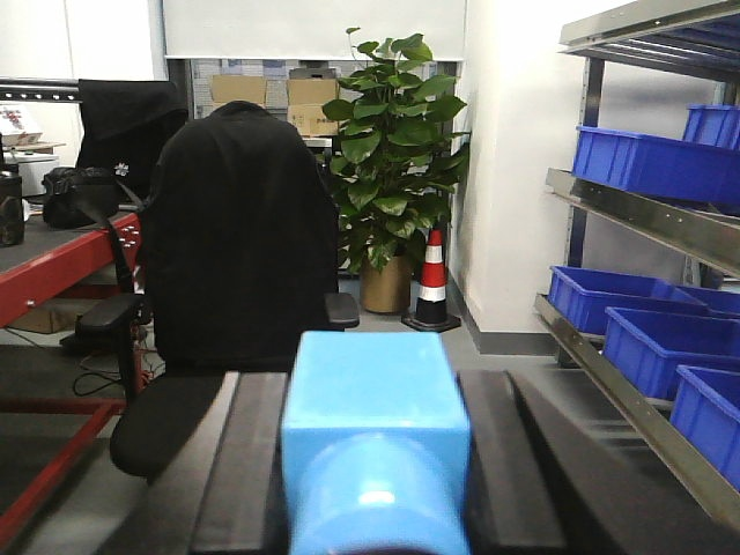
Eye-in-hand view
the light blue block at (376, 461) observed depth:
8 centimetres.
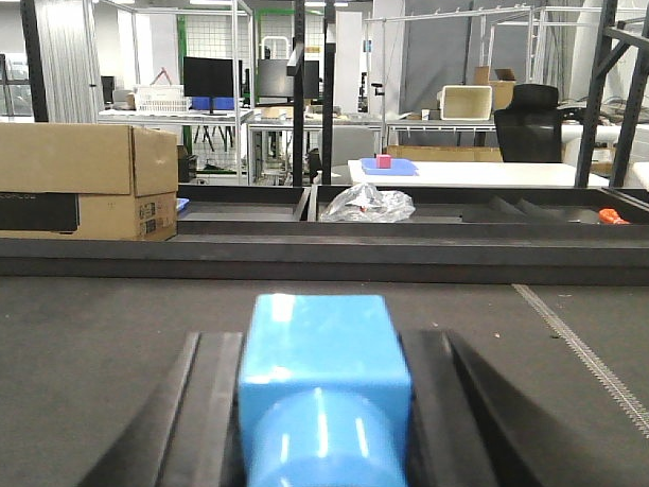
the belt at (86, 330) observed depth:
81 centimetres.
